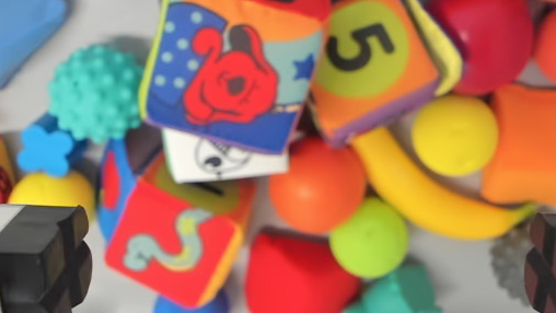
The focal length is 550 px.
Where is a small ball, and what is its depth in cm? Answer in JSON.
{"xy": [454, 135], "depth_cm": 39.1}
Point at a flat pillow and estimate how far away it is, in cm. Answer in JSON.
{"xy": [1, 9], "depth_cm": 38.3}
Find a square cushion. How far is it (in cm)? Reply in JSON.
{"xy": [546, 142], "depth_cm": 41.9}
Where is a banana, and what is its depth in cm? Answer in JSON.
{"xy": [430, 195], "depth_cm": 43.0}
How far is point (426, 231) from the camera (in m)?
0.48
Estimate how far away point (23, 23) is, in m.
0.39
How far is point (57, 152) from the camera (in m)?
0.41
